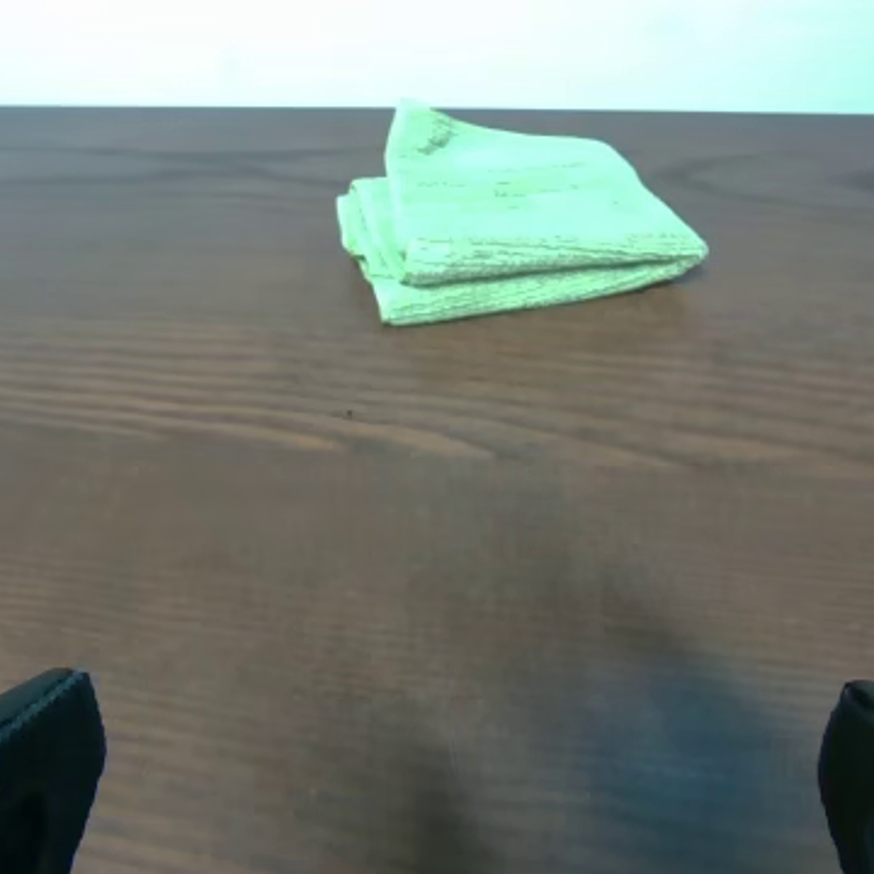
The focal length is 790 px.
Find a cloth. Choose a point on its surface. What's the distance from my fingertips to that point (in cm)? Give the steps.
Where the fingertips would meet: pixel (446, 717), depth ≈ 9.5 cm
Cloth: pixel (506, 219), depth ≈ 37.7 cm
Ahead = object depth - fingertip depth = 37.7 - 9.5 = 28.2 cm
Right of the fingertips ≈ 2.6 cm
Down from the fingertips ≈ -13.8 cm
Total distance = √(ahead² + right² + down²) = √(28.2² + 2.6² + (-13.8)²) = 31.5 cm
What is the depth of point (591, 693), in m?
0.239
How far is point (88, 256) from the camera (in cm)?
43.6
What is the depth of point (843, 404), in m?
0.328
